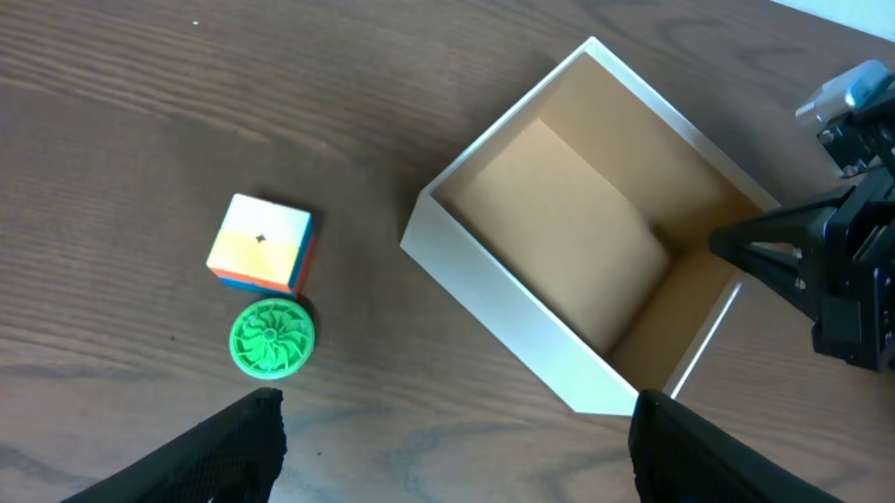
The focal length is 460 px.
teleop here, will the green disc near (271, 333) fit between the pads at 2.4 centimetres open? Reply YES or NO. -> NO
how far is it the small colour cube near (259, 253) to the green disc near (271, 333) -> 5.2 centimetres
